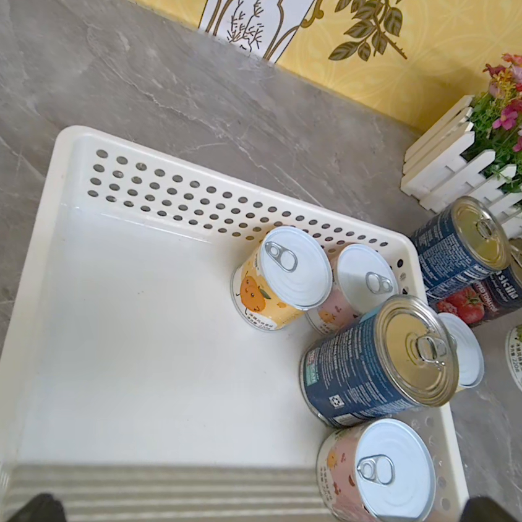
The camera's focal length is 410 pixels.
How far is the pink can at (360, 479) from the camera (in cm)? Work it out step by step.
Real span: about 9.7 cm
Endpoints: (319, 489), (433, 463)
Span in pixels = sqrt((433 - 319)^2 + (489 - 463)^2) = 117 px
Distance = focal length * real span / span in pixels = 410 * 9.7 / 117 = 34.0 cm
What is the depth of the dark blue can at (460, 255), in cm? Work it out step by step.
Real span: about 7.8 cm
Endpoints: (440, 213), (474, 282)
Span in pixels = sqrt((474 - 440)^2 + (282 - 213)^2) = 77 px
Distance = focal length * real span / span in pixels = 410 * 7.8 / 77 = 41.5 cm
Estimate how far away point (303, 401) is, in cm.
39.2
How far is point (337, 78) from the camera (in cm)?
64.6
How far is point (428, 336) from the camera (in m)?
0.342
